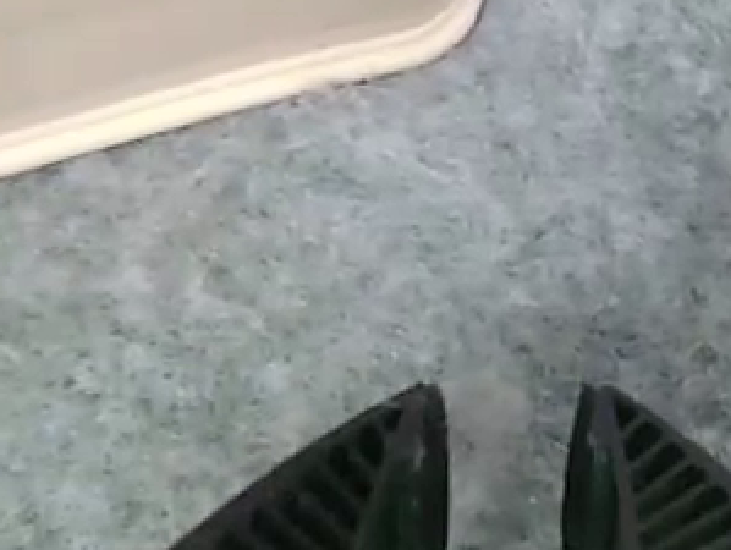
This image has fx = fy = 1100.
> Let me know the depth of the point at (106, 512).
It's roughly 161mm from the lens.
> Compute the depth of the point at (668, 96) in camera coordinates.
178mm or so.
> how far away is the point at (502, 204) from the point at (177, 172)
Roughly 50mm in a straight line.
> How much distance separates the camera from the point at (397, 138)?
175mm, roughly.
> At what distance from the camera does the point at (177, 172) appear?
It's roughly 174mm from the lens.
